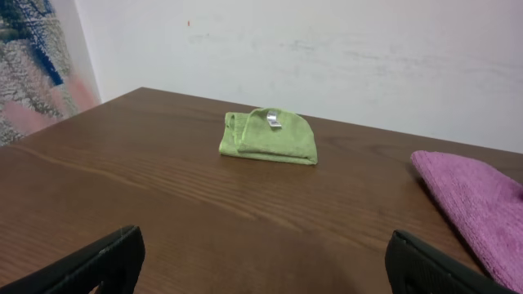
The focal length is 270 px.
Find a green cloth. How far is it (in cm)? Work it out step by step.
Pixel: (255, 141)
Endpoints: (225, 129), (313, 139)
Size in pixels = √((313 - 225)² + (139 - 129)²) = 89 px
Real size ≈ 15.9 cm
Distance = focal length × real size / size in pixels = 270 × 15.9 / 89 = 48.2 cm
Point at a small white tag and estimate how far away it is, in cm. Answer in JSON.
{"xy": [271, 114], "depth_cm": 50.0}
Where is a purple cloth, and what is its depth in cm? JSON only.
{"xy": [478, 195], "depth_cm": 35.9}
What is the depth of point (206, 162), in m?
0.444
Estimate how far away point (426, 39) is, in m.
0.522
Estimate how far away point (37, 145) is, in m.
0.458
